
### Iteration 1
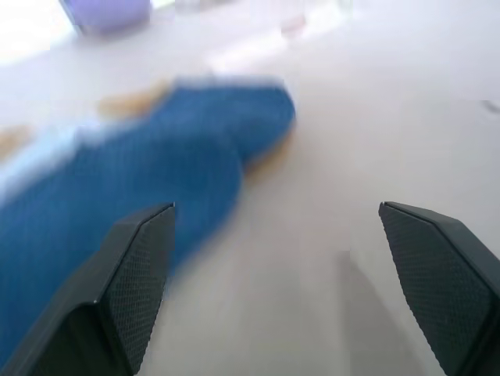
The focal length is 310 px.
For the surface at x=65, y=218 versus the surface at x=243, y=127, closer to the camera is the surface at x=65, y=218.

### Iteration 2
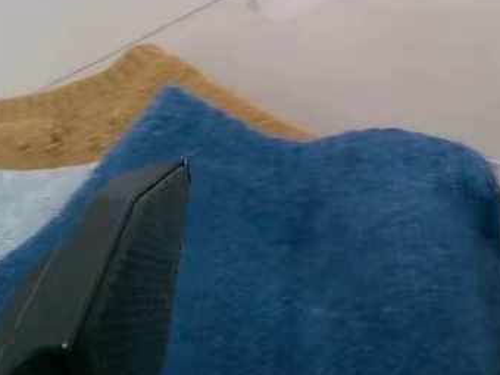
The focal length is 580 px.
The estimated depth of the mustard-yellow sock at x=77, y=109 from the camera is 17.5 cm.

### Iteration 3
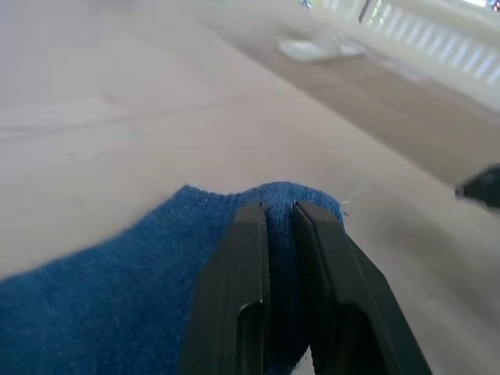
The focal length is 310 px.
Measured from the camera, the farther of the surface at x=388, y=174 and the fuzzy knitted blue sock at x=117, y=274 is the surface at x=388, y=174.
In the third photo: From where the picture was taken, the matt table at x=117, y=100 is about 20.5 cm away.
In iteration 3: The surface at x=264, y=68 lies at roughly 31.6 cm from the camera.
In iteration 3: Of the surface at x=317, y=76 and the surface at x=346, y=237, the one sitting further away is the surface at x=317, y=76.
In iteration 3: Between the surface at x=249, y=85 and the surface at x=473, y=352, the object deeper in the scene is the surface at x=249, y=85.
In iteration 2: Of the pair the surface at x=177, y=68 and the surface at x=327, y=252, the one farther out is the surface at x=177, y=68.
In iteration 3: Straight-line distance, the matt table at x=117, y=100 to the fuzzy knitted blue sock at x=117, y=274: 13.7 cm.
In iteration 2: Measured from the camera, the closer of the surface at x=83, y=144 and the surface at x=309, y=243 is the surface at x=309, y=243.
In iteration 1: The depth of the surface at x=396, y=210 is 9.3 cm.
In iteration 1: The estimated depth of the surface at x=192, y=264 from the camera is 12.5 cm.
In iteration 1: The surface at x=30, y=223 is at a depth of 13.8 cm.
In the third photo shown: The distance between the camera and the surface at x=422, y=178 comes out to 23.4 cm.
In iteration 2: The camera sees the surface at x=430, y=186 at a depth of 10.4 cm.
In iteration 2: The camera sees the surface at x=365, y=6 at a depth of 18.0 cm.
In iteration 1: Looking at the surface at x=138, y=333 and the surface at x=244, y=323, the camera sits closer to the surface at x=138, y=333.
